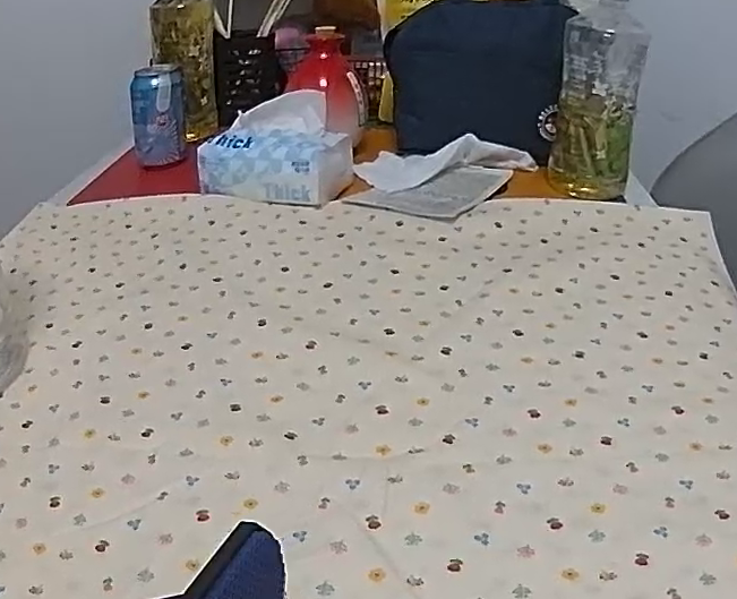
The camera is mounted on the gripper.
Say the depth of the spot at pixel (x=699, y=40). (Unit: centimetres) Leave out the unit. 97.7
What's the depth to the spot at pixel (x=32, y=454)? (Unit: centimetres) Leave out the unit. 37.5
Of the spot at pixel (x=505, y=403) and the spot at pixel (x=447, y=194), which is a longer way from the camera? spot at pixel (x=447, y=194)
What is the distance between the spot at pixel (x=32, y=454) and the spot at pixel (x=505, y=403), measured point to point? (Unit: centimetres) Leave out the unit. 28.9
